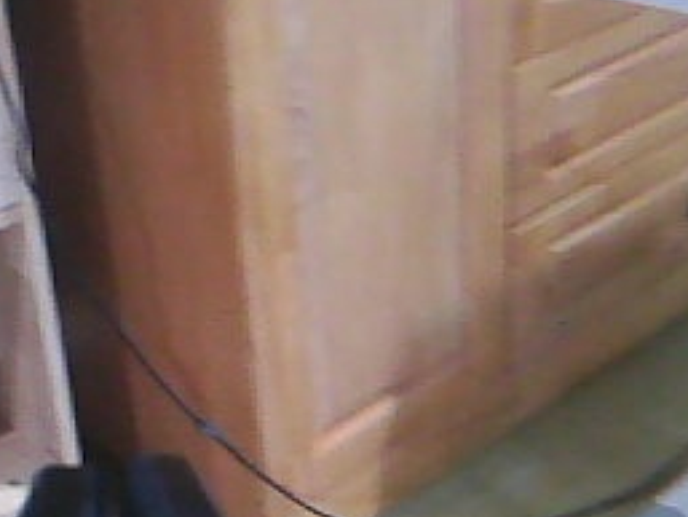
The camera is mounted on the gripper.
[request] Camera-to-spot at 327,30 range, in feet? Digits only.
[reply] 4.2
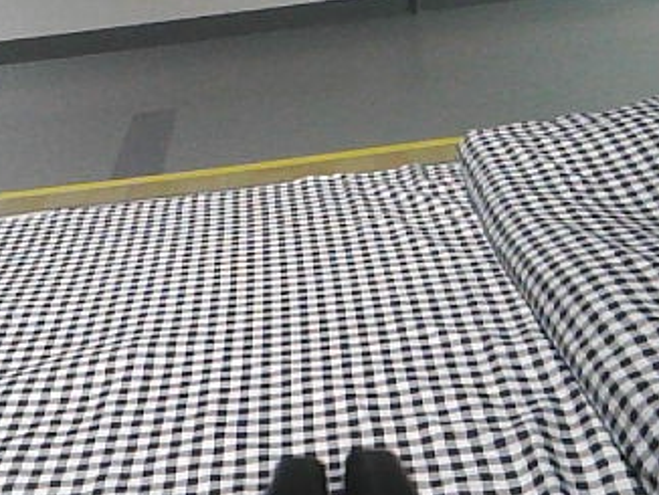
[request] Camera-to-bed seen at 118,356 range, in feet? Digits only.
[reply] 3.5
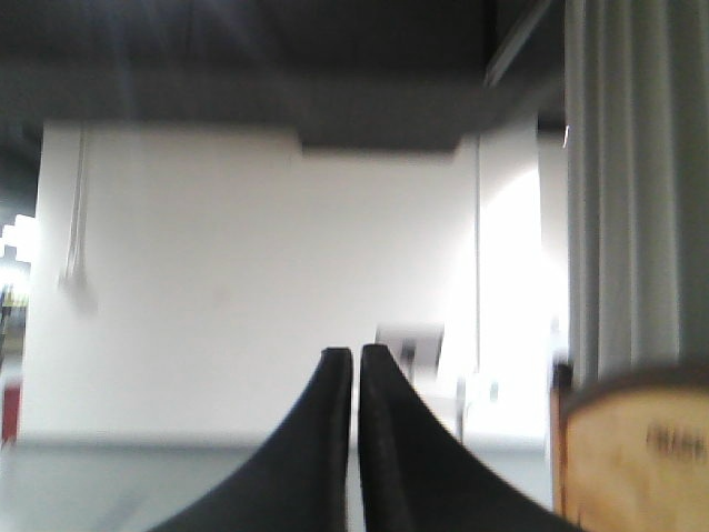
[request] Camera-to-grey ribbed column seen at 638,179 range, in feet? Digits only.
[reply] 4.7
